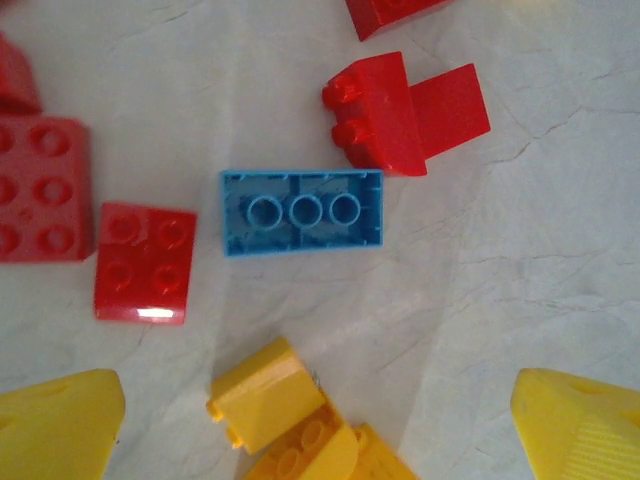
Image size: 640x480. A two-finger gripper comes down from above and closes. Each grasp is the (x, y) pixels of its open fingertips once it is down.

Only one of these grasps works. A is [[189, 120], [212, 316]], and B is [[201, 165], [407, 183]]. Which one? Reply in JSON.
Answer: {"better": "B", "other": "off_balance"}

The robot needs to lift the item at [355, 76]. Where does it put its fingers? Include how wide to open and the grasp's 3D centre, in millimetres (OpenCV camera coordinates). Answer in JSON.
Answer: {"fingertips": [[293, 69], [337, 273]], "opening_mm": 87, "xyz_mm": [1, -27, 165]}

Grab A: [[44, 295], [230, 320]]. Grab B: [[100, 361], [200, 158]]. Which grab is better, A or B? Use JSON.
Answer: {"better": "A", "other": "blocked"}

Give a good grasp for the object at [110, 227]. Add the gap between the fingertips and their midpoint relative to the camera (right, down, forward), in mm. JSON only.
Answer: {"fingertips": [[174, 371], [177, 148]], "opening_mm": 89, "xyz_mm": [-55, 9, 154]}

